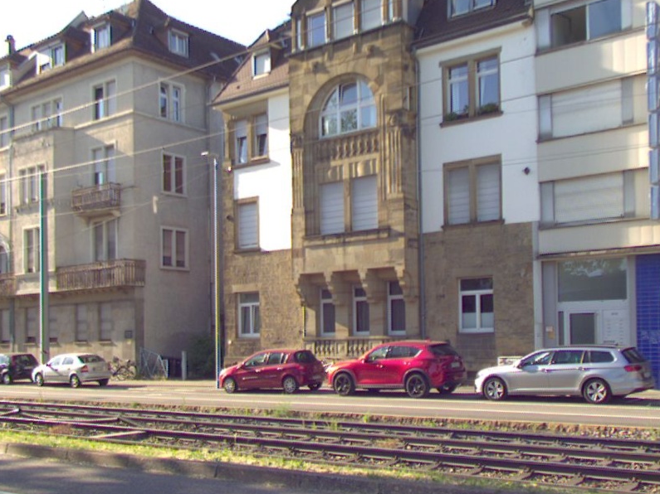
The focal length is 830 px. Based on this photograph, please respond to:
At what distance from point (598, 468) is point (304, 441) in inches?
234

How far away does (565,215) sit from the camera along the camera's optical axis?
26992 millimetres

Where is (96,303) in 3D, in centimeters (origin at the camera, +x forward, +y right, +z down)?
(4094, -1175, 279)

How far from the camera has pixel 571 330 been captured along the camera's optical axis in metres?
26.7

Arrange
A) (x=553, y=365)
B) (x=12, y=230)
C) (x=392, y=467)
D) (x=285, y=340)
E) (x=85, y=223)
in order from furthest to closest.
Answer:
(x=12, y=230)
(x=85, y=223)
(x=285, y=340)
(x=553, y=365)
(x=392, y=467)

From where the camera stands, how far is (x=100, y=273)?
4066 cm

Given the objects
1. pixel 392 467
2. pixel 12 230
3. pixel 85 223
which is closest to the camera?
pixel 392 467

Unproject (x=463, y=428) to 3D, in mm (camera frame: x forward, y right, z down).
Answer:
(15417, 2482, 3298)

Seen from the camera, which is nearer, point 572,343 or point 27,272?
point 572,343

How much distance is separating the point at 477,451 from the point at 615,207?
15.3 meters

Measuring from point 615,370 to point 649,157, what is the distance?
643 cm

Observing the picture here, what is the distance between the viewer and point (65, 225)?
4237 cm

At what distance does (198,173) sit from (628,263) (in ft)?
79.5

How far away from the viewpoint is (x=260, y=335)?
34.2 metres

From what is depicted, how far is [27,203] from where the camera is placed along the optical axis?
143 ft

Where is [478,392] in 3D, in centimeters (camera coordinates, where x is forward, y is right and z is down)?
(2335, 416, 400)

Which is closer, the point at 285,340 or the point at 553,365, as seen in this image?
the point at 553,365

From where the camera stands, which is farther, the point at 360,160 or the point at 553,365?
the point at 360,160

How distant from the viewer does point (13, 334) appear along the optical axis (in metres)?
45.2

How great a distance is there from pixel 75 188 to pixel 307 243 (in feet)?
54.6

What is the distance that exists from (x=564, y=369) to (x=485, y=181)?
8.83 m

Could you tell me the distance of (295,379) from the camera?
27.3 meters

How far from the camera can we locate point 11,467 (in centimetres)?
1010
